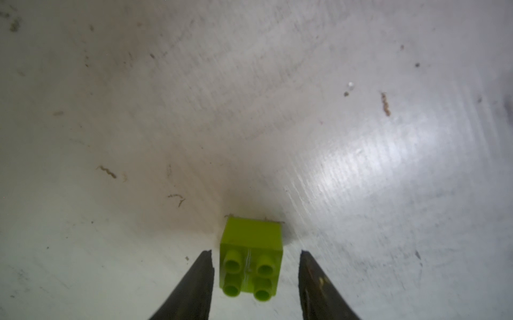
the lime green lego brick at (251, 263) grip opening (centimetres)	3
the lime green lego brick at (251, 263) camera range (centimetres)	9
